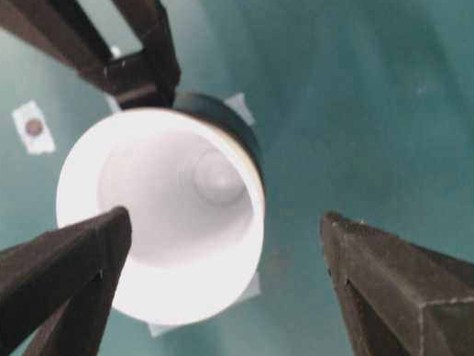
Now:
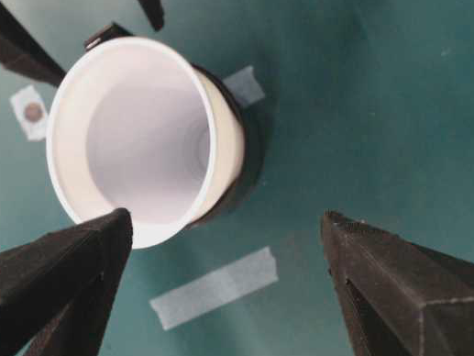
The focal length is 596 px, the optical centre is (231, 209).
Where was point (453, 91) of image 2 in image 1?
[428, 126]
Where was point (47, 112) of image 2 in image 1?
[47, 129]
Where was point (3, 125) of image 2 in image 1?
[4, 137]
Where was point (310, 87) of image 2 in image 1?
[297, 116]
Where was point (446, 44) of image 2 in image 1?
[423, 83]
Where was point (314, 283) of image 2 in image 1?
[294, 298]
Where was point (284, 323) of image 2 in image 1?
[266, 334]
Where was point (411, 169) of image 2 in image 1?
[387, 196]
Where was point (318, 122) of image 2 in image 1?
[304, 149]
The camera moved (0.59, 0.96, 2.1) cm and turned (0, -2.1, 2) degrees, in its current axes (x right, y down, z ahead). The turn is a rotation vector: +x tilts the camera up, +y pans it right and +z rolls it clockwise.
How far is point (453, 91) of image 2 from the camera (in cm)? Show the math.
In image 1: (428, 126)
Lens distortion: small
With the camera's turn undone = (428, 126) rotated by (0, 2.1, -2) degrees = (449, 118)
Disparity in y = 118 − 91 = 27 px
Pixels from centre = 118 − 209 = -91 px
Depth = (focal length × move down − pixels from centre × move ahead) ÷ disparity = (596 × 0.96 − (-91) × 2.1) ÷ 27 = (572.16 − (-191.1)) ÷ 27 = 763.26 ÷ 27 = 28.3 cm
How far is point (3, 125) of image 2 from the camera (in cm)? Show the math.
In image 1: (4, 137)
Lens distortion: small
With the camera's turn undone = (4, 137) rotated by (0, 2.1, -2) degrees = (26, 145)
Disparity in x = 26 − 3 = 23 px
Pixels from centre = 26 − 231 = -205 px
Depth = (focal length × move right − pixels from centre × move ahead) ÷ disparity = (596 × 0.59 − (-205) × 2.1) ÷ 23 = (351.64 − (-430.5)) ÷ 23 = 782.14 ÷ 23 = 34.0 cm
